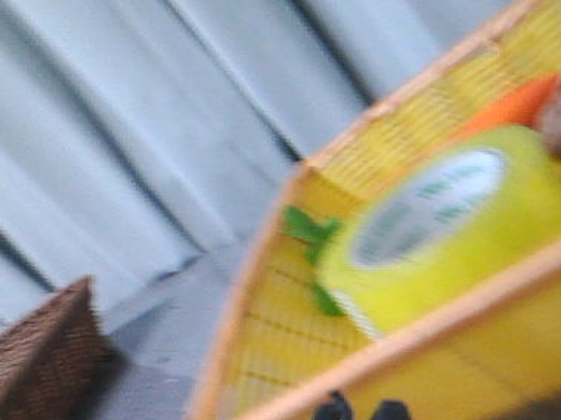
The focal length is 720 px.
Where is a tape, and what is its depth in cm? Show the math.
Position in the image: (489, 199)
Edges: (331, 293), (552, 163)
Apparent size = √((552 − 331)² + (293 − 163)²) = 256 px
Actual size ≈ 10.4 cm
Distance from the camera = focal length × actual size ÷ apparent size = 720 × 10.4 ÷ 256 = 29.2 cm
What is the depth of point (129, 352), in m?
0.643
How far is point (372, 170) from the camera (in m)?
0.475
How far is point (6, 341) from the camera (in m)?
0.712
